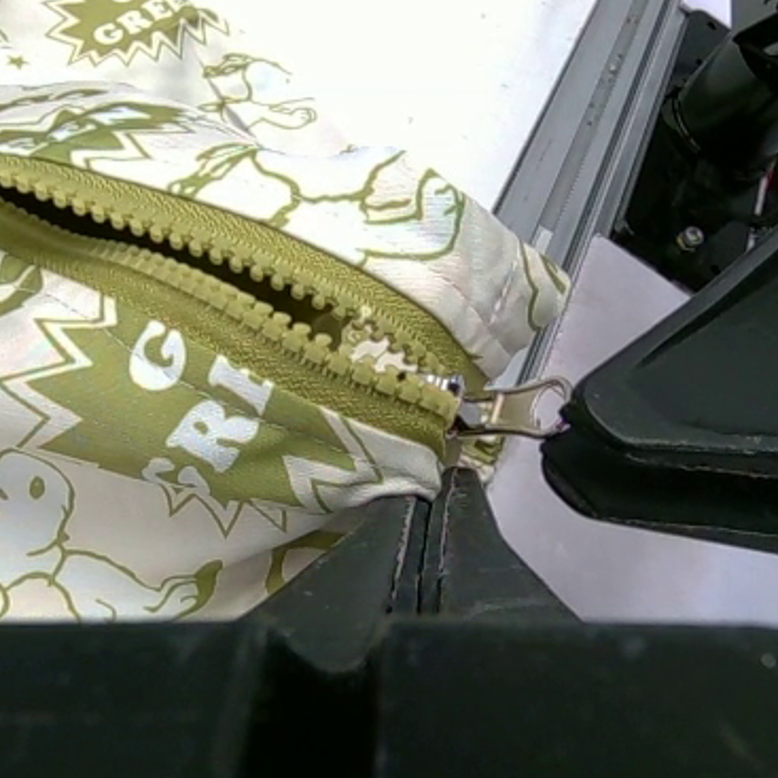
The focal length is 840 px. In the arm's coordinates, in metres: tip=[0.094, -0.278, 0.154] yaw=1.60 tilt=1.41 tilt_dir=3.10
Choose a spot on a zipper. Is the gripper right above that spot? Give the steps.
Zipper: pixel (431, 403)
Spot straight below the gripper: (440, 485)
Gap right in the image ≈ -0.012 m
Gap up in the image ≈ 0.002 m
Image right, in the arm's axes = (cos(yaw), sin(yaw)) = (cos(1.60), sin(1.60)) = (-0.029, 1.000)
Image up, in the arm's axes = (-sin(yaw), cos(yaw)) = (-1.000, -0.029)
Move = gap right × image right + gap up × image up = -0.012 × (-0.029, 1.000) + 0.002 × (-1.000, -0.029) = (-0.002, -0.012) m
New position = tip + move = (0.094, -0.278) + (-0.002, -0.012) = (0.092, -0.290) m
Distance to move = √((-0.002)² + (-0.012)²) = 0.012 m
Lined up (within 0.02 m)? 0.012 < 0.02, so yes
